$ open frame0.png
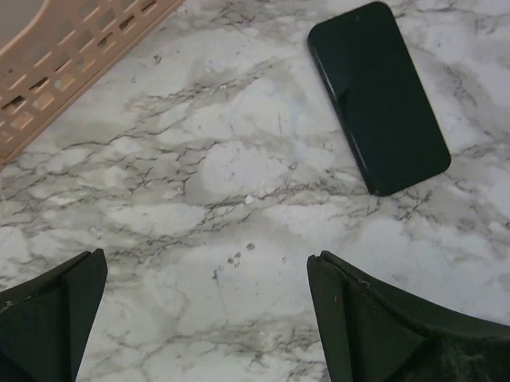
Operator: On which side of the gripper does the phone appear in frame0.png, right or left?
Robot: Right
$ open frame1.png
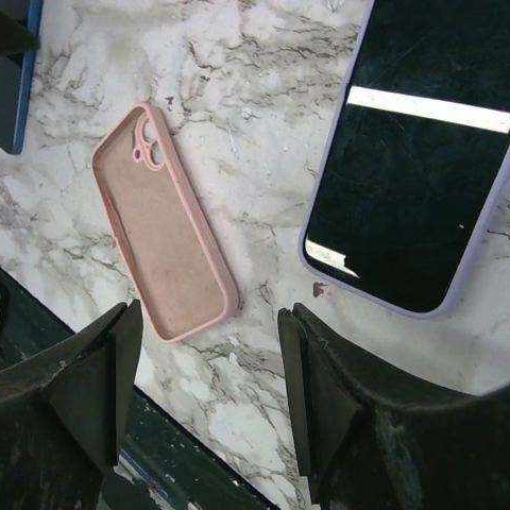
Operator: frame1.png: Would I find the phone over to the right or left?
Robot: Right
